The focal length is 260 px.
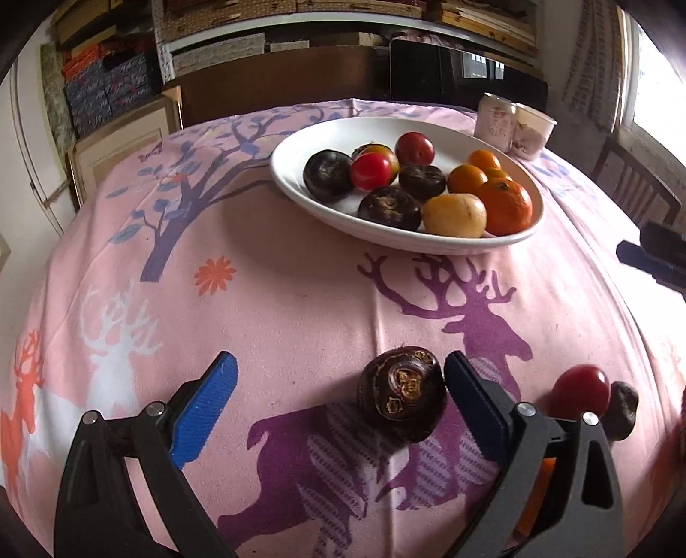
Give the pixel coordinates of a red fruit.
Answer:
[579,391]

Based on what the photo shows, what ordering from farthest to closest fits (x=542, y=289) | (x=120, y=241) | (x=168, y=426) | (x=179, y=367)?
(x=120, y=241)
(x=542, y=289)
(x=179, y=367)
(x=168, y=426)

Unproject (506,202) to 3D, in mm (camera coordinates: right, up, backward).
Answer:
(108, 52, -141)

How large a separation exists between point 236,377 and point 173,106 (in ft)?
3.69

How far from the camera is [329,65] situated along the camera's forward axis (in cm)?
79.1

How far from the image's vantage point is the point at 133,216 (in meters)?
0.22

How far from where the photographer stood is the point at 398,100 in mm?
884

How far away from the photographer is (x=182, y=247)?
0.613 ft

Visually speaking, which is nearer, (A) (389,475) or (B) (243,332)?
(A) (389,475)

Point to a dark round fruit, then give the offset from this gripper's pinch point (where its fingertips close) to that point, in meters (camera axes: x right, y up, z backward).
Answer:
[401,393], offset (0.024, -0.008, 0.036)

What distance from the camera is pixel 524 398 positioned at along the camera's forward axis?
10.9 cm

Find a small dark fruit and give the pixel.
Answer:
[622, 410]

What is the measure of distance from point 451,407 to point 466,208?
109 millimetres

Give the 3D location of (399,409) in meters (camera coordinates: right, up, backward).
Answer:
(0.024, -0.049, -0.093)

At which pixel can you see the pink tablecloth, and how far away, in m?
[300,301], 0.154 m

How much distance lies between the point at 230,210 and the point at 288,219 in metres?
0.06

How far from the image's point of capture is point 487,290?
157 mm

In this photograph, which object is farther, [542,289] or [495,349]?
[542,289]

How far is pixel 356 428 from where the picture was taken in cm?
10.9

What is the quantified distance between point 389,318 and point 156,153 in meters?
0.48

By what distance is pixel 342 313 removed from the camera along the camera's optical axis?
5.84 inches
